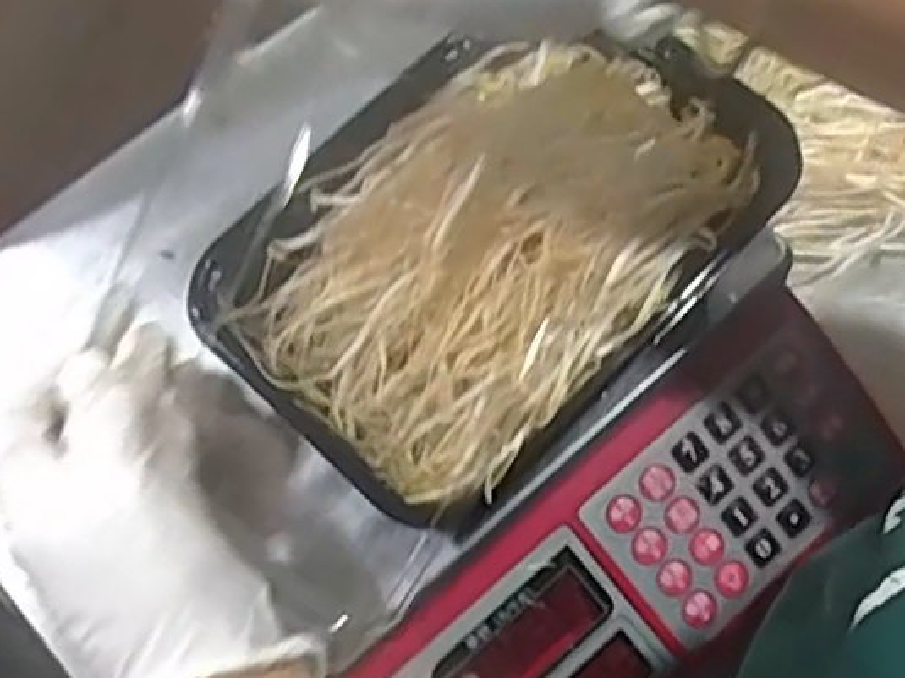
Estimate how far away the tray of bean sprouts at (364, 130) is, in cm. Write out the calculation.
Opposite edges: (297, 431), (685, 44)
Real size ≈ 16.9 cm
Size in pixels = √((685 - 297)² + (431 - 44)²) = 548 px
Focal length ≈ 1030 px
Depth = focal length × real size / size in pixels = 1030 × 16.9 / 548 = 31.8 cm
